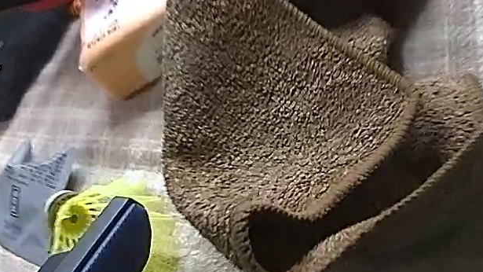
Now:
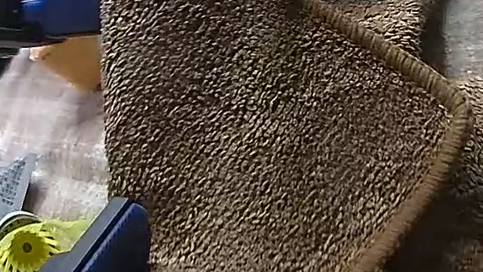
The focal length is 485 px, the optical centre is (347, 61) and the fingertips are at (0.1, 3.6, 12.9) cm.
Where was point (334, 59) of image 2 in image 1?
[333, 65]
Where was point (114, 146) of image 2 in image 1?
[174, 110]
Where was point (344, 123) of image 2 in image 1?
[339, 104]
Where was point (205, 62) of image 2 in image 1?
[245, 60]
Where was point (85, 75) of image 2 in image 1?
[122, 84]
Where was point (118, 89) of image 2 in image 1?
[181, 71]
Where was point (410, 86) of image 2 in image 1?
[381, 83]
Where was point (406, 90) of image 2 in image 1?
[379, 85]
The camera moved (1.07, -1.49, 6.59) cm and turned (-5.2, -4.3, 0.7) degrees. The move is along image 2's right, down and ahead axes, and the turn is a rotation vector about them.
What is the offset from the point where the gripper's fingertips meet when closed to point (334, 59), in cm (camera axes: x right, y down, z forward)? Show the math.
In image 1: (333, 65)
Lens distortion: small
With the camera's turn undone = (333, 65) rotated by (5.2, 4.3, -0.7) degrees = (369, 21)
Shift in y = 21 - 59 = -38 px
Pixels from centre = 21 - 61 = -40 px
Depth = (focal length × move down - pixels from centre × move ahead) / shift = (485 × (-1.49) - (-40) × 6.59) / (-38) = (-722.65 - (-263.6)) / (-38) = -459.05 / (-38) = 12.1 cm
Right of the camera = (x - centre x) × depth / focal length = (334 - 347) × 12.1 / 485 = -0.3 cm
Down from the camera = (y - centre y) × depth / focal length = (59 - 61) × 12.1 / 485 = 0.0 cm
From the fingertips = (right, down, depth) - fingertips = (-0.3, 0.0, 12.1) - (0.1, 3.6, 12.9) = (-0.4, -3.6, -0.8) cm
Is that point where the fingertips would close? no
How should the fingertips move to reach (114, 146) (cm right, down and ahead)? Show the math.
In image 1: (174, 110)
Lens distortion: too large to triangulate
Estimated depth ≈ 11.1 cm
Right of the camera ≈ -5.9 cm
Down from the camera ≈ 2.1 cm
From the fingertips = (right, down, depth) - fingertips = (-5.9, 2.1, 11.1) - (0.1, 3.6, 12.9) = (-6.0, -1.5, -1.8) cm
Is that point where the fingertips would close? no
